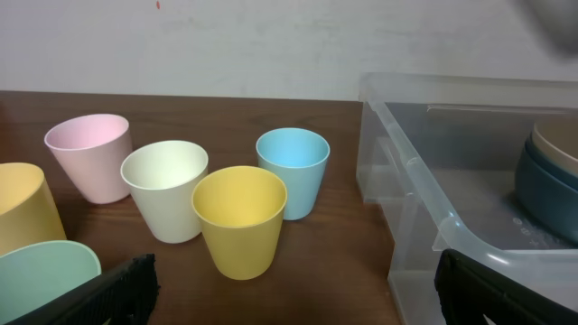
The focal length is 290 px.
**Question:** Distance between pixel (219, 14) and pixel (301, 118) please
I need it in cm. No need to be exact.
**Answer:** approximately 23 cm

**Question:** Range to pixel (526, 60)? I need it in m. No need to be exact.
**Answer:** approximately 0.57 m

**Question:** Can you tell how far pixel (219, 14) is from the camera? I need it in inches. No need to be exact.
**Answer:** approximately 20 in

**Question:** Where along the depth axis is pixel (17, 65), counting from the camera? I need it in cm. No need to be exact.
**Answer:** approximately 55 cm

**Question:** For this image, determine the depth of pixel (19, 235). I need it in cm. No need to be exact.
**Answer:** approximately 22 cm

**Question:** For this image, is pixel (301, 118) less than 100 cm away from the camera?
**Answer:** yep

